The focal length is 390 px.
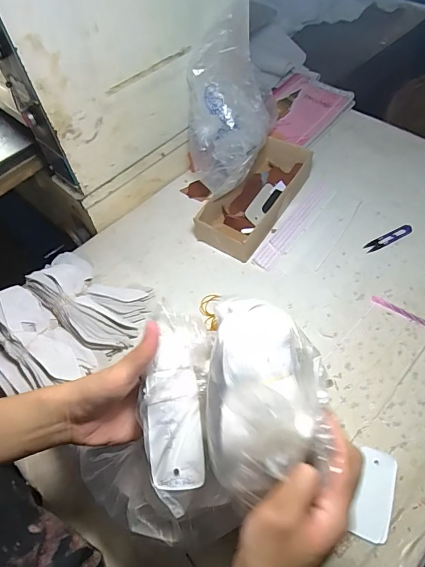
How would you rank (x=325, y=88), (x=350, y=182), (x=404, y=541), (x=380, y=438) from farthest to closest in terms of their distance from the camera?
(x=325, y=88)
(x=350, y=182)
(x=380, y=438)
(x=404, y=541)

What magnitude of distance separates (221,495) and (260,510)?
138 millimetres

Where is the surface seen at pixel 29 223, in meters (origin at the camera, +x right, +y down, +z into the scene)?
(-0.635, -0.208, 1.340)

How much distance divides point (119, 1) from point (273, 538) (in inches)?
27.27

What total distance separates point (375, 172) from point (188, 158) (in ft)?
1.350

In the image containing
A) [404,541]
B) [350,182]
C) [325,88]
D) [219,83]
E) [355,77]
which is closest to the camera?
[404,541]

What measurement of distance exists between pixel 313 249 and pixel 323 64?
0.821 m

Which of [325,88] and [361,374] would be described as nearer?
[361,374]

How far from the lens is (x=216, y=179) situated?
2.503 feet

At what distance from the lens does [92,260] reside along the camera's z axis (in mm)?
749

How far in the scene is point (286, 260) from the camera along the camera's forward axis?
0.717m

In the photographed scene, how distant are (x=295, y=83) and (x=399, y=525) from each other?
987mm

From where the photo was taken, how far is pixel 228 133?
2.416 feet

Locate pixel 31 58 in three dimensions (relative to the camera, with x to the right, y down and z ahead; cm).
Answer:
(-24.9, -30.9, 52.8)

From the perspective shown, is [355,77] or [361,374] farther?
[355,77]

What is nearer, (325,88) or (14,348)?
(14,348)

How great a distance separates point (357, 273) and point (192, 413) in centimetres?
45.8

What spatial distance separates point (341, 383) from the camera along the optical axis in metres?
0.586

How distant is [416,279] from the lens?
2.233 feet

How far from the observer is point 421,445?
531mm

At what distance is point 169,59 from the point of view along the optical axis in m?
0.686

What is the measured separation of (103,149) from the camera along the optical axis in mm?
683

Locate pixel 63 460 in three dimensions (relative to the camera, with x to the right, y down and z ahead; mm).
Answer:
(-214, 253, 559)
